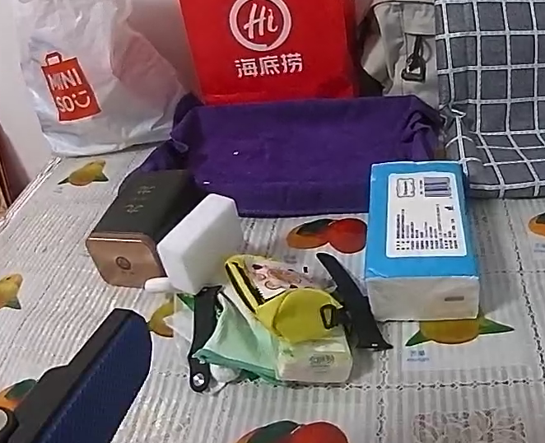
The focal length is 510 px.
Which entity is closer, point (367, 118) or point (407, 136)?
point (407, 136)

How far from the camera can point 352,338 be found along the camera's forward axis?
40.2 centimetres

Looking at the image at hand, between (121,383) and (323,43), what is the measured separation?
61.7 centimetres

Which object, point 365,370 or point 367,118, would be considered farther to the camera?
point 367,118

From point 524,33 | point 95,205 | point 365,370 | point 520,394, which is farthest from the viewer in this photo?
point 95,205

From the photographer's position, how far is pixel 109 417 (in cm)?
9.4

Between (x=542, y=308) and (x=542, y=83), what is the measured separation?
1.052 feet

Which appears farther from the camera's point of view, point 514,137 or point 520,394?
point 514,137

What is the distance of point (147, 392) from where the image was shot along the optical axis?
40.2cm

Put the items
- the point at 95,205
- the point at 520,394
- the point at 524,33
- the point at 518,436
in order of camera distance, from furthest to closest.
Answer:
the point at 95,205
the point at 524,33
the point at 520,394
the point at 518,436

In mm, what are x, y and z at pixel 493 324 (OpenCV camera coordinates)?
(177, 88, 382)

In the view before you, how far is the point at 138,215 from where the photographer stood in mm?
498

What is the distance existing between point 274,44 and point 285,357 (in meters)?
0.453

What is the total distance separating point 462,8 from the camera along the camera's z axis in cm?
53.4

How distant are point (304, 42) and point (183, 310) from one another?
1.294 feet

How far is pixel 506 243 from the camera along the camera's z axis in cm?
44.9

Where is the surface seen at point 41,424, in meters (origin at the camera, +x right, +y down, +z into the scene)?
(-0.040, 0.034, 0.075)

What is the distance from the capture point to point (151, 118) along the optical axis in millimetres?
719

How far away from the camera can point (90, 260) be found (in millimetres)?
560

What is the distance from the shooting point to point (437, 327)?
397 mm

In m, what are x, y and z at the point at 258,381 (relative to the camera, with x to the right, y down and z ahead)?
(-0.014, 0.126, 0.389)

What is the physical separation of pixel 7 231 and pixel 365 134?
0.509 meters

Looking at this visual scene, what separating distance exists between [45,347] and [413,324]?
1.145 ft
